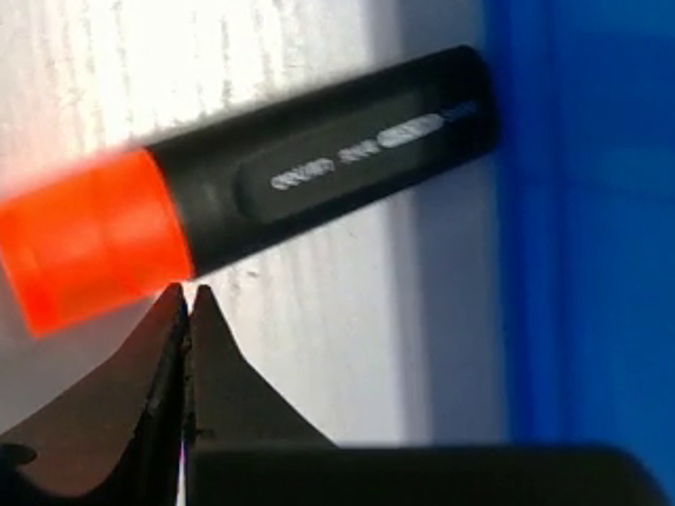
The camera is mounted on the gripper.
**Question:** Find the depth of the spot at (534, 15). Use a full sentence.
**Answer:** From the lens, the spot at (534, 15) is about 16.7 centimeters away.

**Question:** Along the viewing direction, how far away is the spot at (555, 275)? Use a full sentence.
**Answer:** The photo places the spot at (555, 275) at a depth of 17.6 centimeters.

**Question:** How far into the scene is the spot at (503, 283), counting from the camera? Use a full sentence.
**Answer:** From the lens, the spot at (503, 283) is about 19.2 centimeters away.

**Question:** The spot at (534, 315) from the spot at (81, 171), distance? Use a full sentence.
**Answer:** The real-world distance between the spot at (534, 315) and the spot at (81, 171) is approximately 10.0 centimeters.

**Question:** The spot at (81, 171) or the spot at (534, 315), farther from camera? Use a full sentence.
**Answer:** Between the spot at (81, 171) and the spot at (534, 315), the more distant from the lens is the spot at (534, 315).

